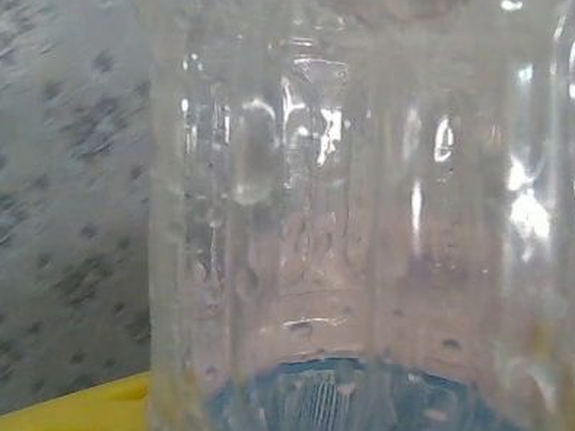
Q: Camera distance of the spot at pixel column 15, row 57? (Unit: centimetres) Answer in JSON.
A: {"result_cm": 33.4}
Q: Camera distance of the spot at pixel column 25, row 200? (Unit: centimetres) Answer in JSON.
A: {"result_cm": 39.0}
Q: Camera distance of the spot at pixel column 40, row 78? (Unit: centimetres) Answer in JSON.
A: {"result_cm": 34.8}
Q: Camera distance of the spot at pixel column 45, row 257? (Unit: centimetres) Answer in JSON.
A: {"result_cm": 42.4}
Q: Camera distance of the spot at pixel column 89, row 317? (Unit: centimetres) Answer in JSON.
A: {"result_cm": 48.0}
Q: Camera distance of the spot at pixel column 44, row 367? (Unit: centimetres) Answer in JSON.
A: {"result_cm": 48.4}
